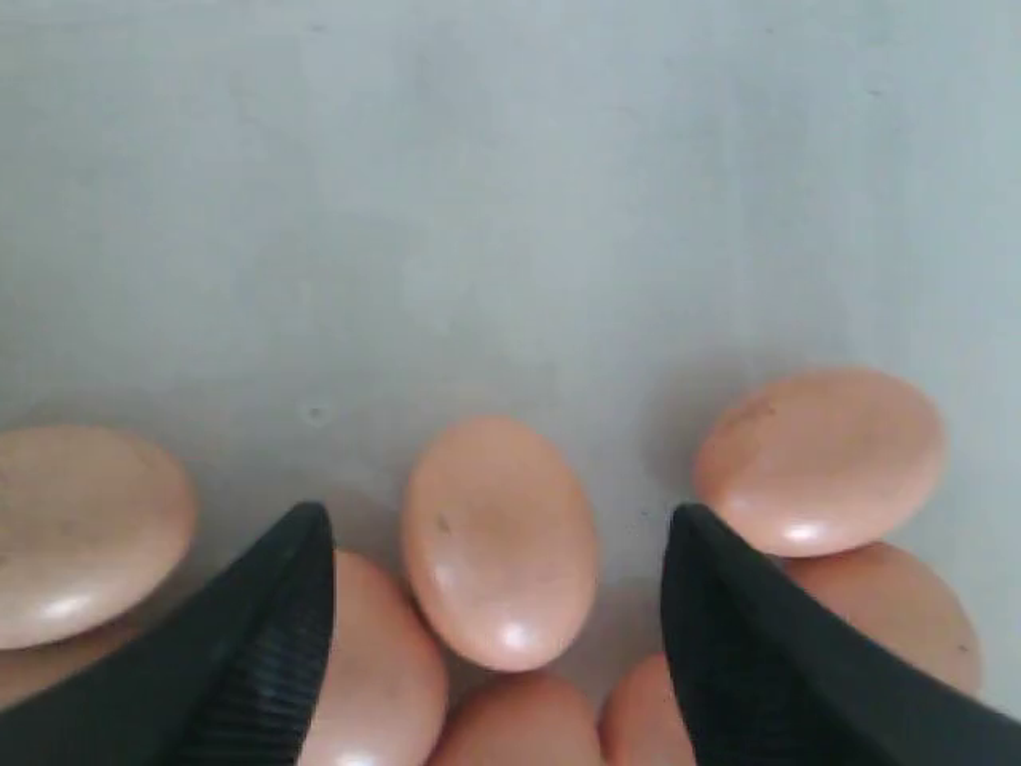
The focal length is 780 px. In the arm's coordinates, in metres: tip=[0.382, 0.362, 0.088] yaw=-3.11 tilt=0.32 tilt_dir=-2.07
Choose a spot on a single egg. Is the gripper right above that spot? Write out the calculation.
Single egg: pixel (503, 559)
Where the gripper would land: (466, 486)
Gap right in the picture: about 0.007 m
Gap up in the picture: about -0.014 m
Picture right, in the arm's axes = (cos(yaw), sin(yaw)) = (cos(-3.11), sin(-3.11)) = (-1.000, -0.032)
Picture up, in the arm's axes = (-sin(yaw), cos(yaw)) = (0.032, -1.000)
Move = gap right * picture right + gap up * picture up = 0.007 * (-1.000, -0.032) + (-0.014) * (0.032, -1.000) = (-0.007, 0.014) m
New position = tip + move = (0.382, 0.362) + (-0.007, 0.014) = (0.375, 0.376) m
Length of the move = sqrt((-0.007)^2 + 0.014^2) = 0.016 m
Lined up (within 0.02 m)? 0.016 < 0.02, so yes
